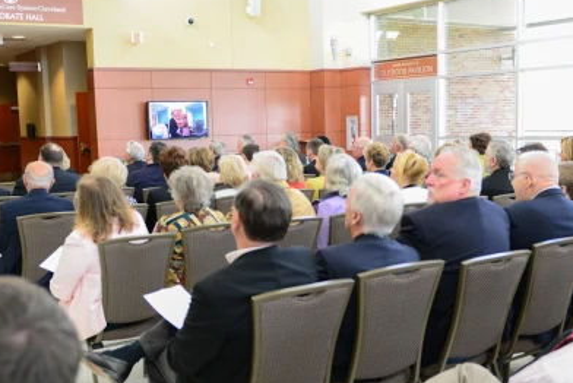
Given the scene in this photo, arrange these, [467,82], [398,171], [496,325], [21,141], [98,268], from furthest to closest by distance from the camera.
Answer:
[21,141] → [467,82] → [398,171] → [98,268] → [496,325]

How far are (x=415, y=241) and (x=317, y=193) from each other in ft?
11.1

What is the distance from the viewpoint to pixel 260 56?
15.5 metres

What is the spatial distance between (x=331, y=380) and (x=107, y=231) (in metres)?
1.69

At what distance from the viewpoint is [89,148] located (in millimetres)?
15267

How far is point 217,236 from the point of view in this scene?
4.30 meters

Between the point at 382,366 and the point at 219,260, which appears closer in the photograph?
the point at 382,366

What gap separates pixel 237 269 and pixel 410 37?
12510 millimetres

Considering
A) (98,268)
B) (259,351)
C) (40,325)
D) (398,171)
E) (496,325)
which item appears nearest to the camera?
(40,325)

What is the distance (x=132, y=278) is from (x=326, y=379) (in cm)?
145

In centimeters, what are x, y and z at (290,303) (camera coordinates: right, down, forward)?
(1, 39, 266)

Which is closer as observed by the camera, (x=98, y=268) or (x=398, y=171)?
(x=98, y=268)

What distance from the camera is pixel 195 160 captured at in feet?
22.5

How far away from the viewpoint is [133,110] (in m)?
14.2

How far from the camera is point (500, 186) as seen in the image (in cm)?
626

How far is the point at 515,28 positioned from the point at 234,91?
216 inches

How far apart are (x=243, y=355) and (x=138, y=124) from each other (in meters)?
12.0

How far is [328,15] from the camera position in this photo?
15813mm

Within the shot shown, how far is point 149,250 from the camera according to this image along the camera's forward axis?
3980 mm

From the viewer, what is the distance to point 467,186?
382cm

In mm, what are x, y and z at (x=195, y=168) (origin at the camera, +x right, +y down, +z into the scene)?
(-555, -135, 4657)

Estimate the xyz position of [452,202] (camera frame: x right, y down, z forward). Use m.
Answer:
(0.81, 0.05, 3.71)

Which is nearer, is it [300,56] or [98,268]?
[98,268]
